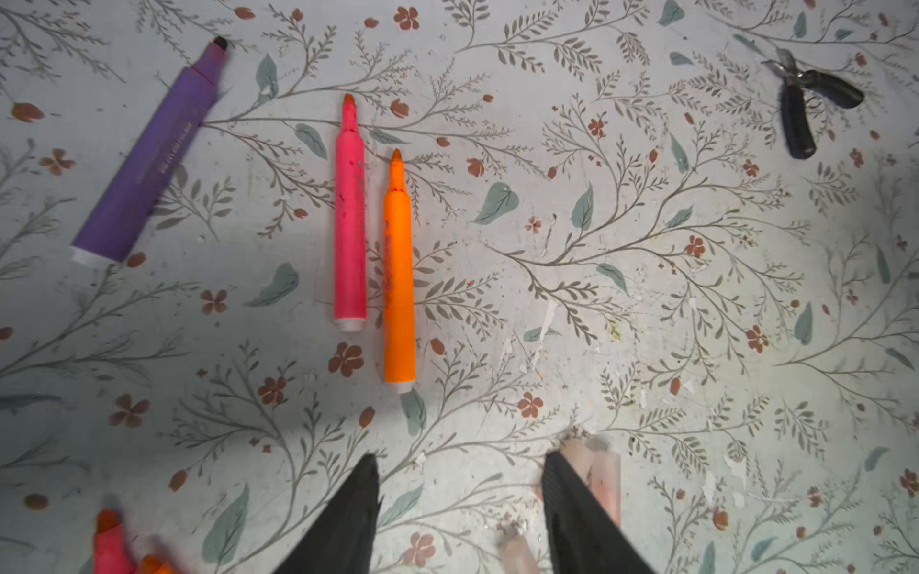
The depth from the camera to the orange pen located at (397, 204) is 17 cm.
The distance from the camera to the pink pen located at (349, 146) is 17 cm.
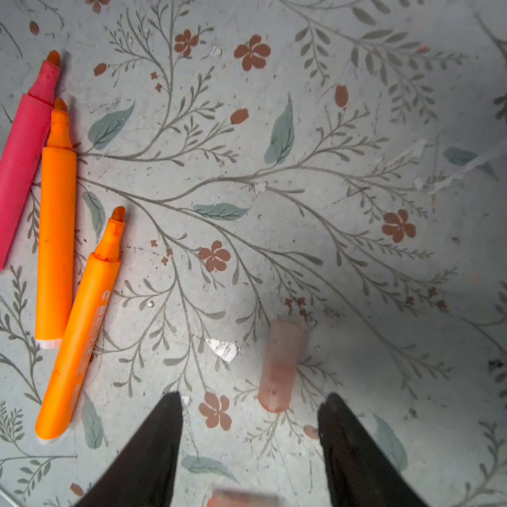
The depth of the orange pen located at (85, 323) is 14 cm.
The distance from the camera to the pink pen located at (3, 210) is 15 cm.
